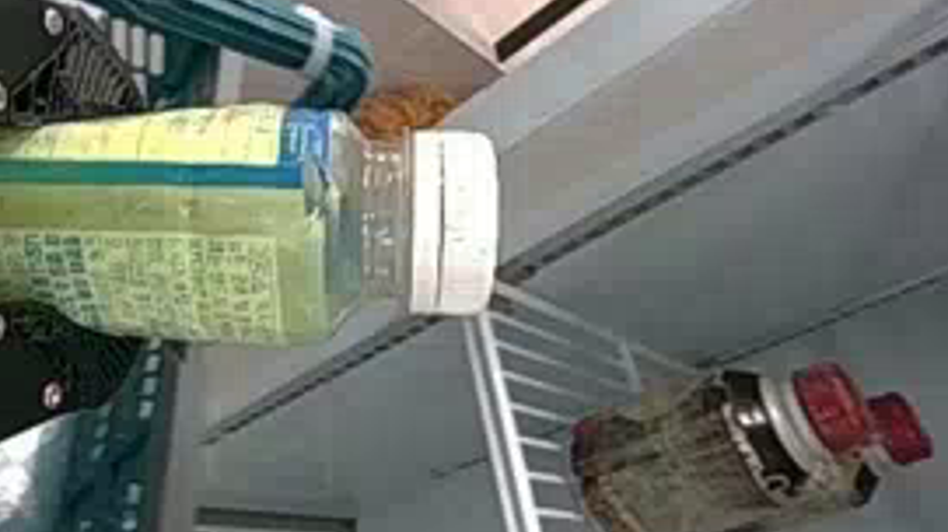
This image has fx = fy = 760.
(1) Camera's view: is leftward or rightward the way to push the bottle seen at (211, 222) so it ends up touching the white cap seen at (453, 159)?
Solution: rightward
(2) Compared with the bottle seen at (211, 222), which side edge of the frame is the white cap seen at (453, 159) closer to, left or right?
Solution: right
